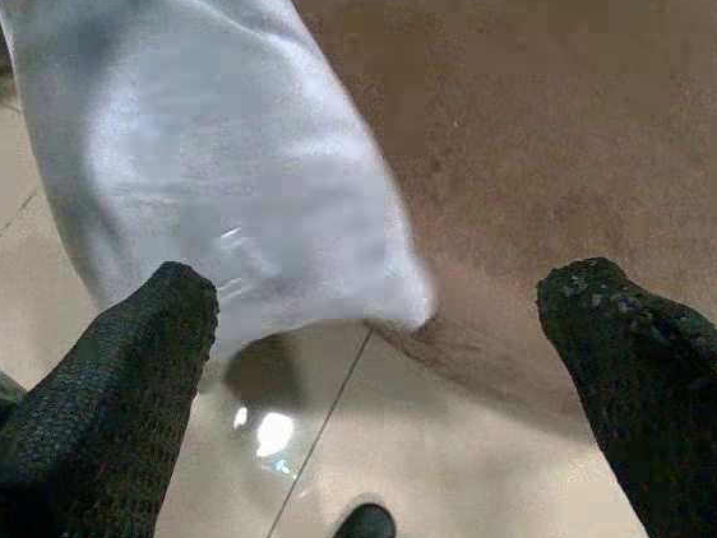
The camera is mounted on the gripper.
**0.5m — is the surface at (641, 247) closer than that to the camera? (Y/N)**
Y

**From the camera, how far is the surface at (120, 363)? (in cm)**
6.7cm

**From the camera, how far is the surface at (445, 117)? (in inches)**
14.2in

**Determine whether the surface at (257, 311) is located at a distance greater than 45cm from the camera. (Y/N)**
N

